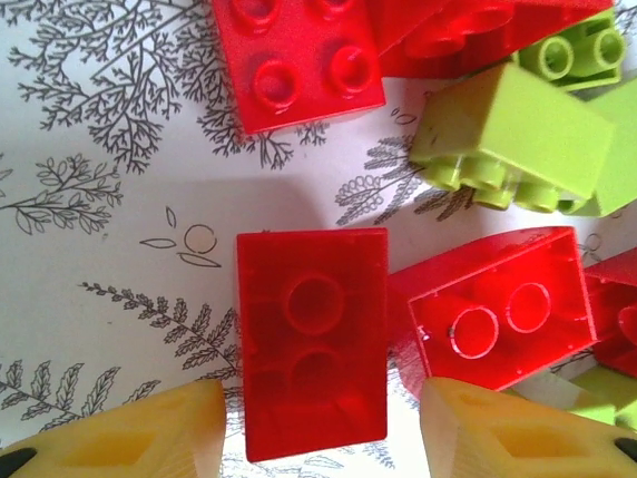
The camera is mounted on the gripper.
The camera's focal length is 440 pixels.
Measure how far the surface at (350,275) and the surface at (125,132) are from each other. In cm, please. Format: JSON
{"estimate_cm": 6.0}
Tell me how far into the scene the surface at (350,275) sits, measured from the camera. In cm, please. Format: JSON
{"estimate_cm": 9.0}
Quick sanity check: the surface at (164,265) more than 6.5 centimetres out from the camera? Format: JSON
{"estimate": true}
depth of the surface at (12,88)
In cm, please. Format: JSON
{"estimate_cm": 9.1}
